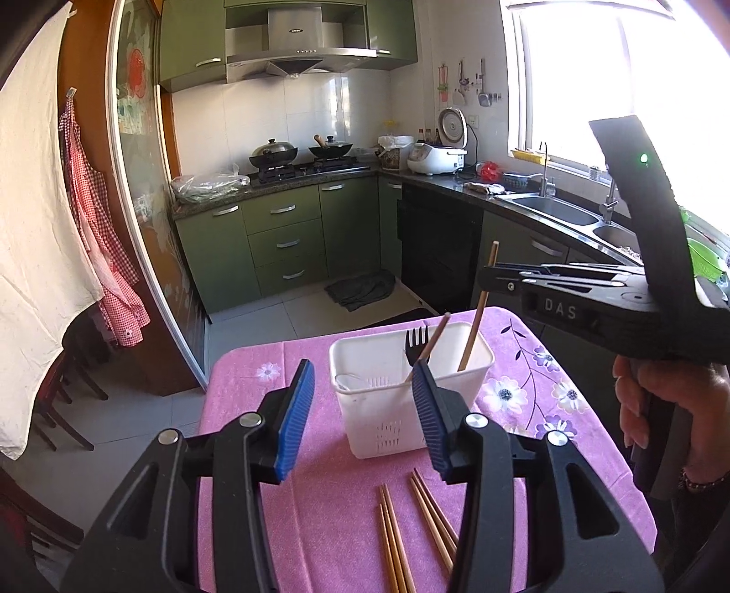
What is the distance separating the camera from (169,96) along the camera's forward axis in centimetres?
119.1

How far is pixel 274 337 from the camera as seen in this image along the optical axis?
161.0cm

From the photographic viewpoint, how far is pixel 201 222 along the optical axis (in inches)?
53.50

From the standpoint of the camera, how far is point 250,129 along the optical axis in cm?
163.1

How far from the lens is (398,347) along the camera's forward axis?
276 millimetres

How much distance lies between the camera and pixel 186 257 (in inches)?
55.53

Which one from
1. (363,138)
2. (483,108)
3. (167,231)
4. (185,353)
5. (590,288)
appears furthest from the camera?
(363,138)

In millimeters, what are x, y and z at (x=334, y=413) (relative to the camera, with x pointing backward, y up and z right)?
(-367, -160, -39)

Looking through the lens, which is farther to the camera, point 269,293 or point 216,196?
point 269,293

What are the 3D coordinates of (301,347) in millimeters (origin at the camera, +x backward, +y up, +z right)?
(-481, -86, -107)

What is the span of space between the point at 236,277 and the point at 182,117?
125.4 cm

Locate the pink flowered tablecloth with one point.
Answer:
[256, 402]

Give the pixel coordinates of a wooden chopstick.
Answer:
(435, 335)

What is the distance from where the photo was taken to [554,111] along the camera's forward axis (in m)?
1.015

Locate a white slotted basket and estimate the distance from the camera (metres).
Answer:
(388,424), 0.254 metres

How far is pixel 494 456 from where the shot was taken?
0.060 metres

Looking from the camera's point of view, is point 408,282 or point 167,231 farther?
point 408,282

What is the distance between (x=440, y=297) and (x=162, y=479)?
152.0cm

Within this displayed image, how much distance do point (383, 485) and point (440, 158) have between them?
1.498 metres

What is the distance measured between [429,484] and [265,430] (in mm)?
284
